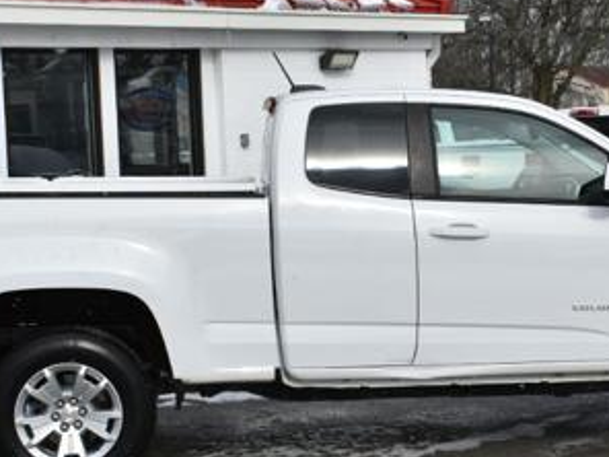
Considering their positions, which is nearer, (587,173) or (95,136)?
(587,173)

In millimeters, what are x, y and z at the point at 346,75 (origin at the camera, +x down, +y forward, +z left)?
(-1462, 12586, -404)

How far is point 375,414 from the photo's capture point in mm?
7903

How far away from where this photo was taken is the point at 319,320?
6.27m

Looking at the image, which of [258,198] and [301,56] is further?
[301,56]

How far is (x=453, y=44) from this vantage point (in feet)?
162

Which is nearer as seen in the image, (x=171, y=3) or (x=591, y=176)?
(x=591, y=176)

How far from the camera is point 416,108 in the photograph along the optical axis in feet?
21.5

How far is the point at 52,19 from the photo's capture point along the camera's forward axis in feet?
35.6

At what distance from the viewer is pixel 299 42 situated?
1227 cm

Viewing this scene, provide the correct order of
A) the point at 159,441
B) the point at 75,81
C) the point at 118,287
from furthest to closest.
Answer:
the point at 75,81 → the point at 159,441 → the point at 118,287

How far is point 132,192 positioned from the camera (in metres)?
6.22

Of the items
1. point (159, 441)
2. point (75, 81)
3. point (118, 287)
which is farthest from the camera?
point (75, 81)

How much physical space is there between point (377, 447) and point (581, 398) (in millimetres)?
1810

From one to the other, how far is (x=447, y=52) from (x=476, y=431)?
142 feet

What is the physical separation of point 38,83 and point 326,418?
4882mm

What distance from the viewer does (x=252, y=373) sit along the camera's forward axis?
628 cm

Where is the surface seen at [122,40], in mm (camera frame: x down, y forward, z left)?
(-1624, 11439, 1569)

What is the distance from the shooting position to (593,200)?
6402 mm

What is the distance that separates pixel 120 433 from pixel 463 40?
1757 inches

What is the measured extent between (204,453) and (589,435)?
6.95 feet

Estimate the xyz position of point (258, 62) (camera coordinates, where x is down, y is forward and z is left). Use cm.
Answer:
(-152, 1213, 42)

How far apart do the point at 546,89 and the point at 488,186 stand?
4475 centimetres
